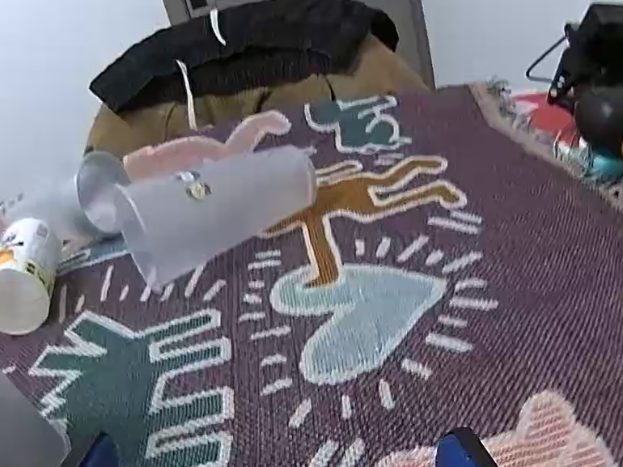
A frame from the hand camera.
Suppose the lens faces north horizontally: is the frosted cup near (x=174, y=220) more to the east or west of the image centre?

west

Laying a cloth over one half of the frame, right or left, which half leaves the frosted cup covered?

left

